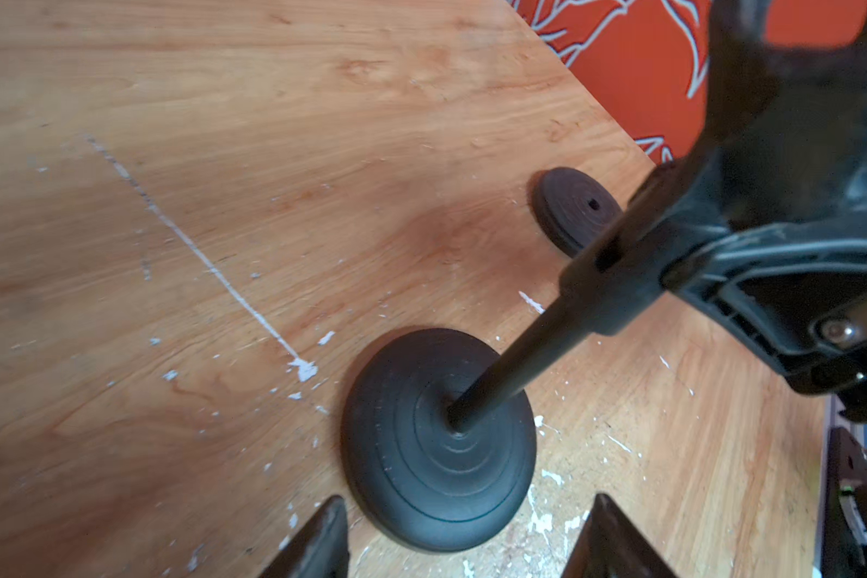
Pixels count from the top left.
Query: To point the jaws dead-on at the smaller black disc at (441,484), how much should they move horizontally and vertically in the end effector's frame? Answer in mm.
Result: left: 13 millimetres, down: 71 millimetres
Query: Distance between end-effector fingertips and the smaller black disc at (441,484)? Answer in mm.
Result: 96 millimetres
